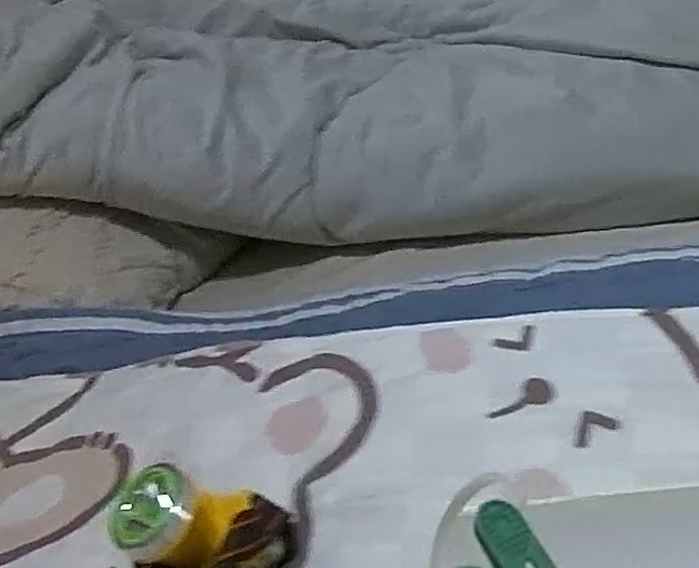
<question>Depth comparison between the grey duvet at 587,55 and the point at 296,500: which is farther?</question>
<answer>The grey duvet at 587,55, by depth.</answer>
<question>In terms of distance to the camera, which is greater: the point at 421,297 or the point at 354,432?</question>
<answer>The point at 421,297 is the farther one.</answer>
<question>Give me the depth of the point at 18,32. Measure in mm.</question>
<answer>Roughly 729mm from the viewpoint.</answer>
<question>Guess how far the point at 209,514 is from the lens. Measure in mm.</question>
<answer>About 397mm from the camera.</answer>
<question>From this vantage point, how far off is the point at 669,423, in mm?</question>
<answer>It's roughly 399mm from the lens.</answer>
<question>Between the point at 18,32 and the grey duvet at 587,55, how far is it, in mm?</question>
<answer>Looks like 537mm.</answer>
<question>Is it more than 270mm from the camera to the point at 139,479?</question>
<answer>Yes</answer>
